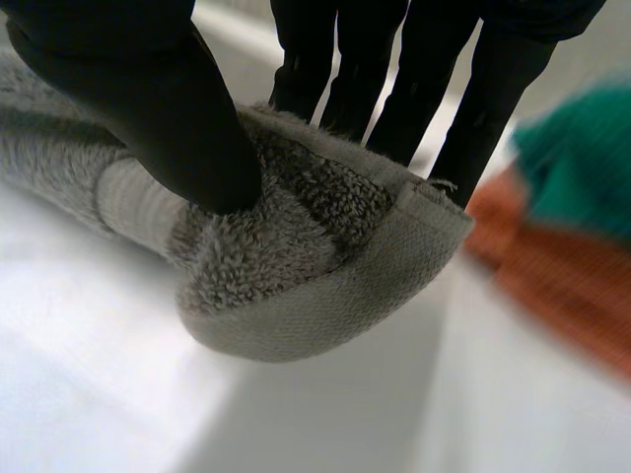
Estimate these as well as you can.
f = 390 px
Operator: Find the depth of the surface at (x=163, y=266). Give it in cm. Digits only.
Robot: 18.9
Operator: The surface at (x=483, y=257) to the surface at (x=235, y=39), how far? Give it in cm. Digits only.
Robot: 41.8
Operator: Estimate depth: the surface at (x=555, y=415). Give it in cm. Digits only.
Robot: 17.8
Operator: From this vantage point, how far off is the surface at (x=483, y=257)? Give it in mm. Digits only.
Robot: 241
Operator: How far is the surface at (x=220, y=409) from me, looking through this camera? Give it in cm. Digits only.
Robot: 14.5
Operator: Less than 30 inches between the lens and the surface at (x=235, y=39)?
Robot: Yep
